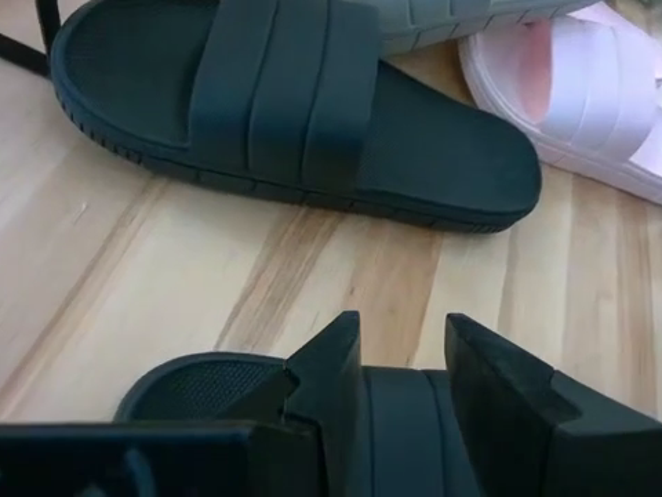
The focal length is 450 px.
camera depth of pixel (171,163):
19.0cm
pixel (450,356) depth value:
9.7cm
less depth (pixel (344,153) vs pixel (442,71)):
pixel (344,153)
